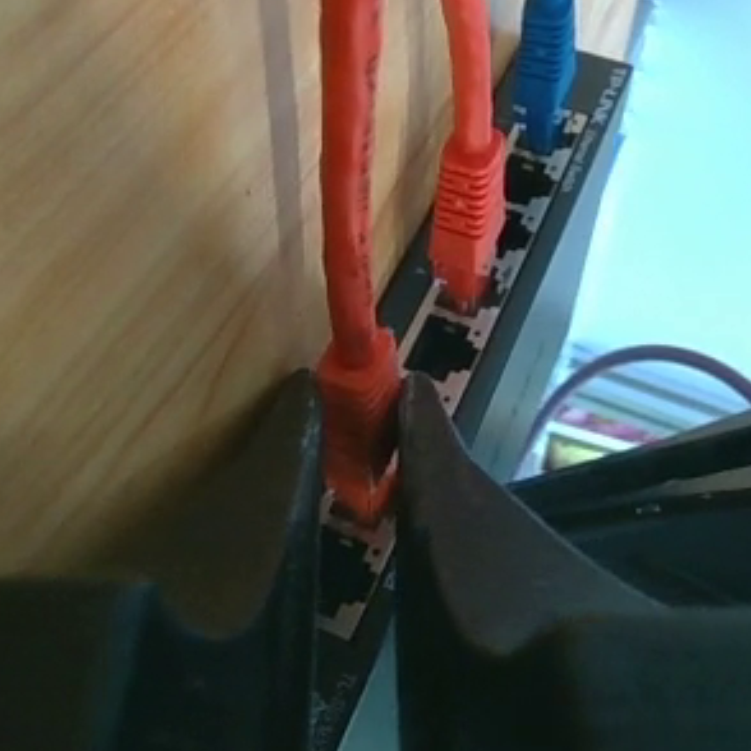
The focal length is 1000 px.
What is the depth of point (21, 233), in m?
0.074
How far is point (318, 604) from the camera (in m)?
0.130
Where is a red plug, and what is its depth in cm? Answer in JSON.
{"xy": [468, 210], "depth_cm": 16.3}
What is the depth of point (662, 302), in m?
0.691
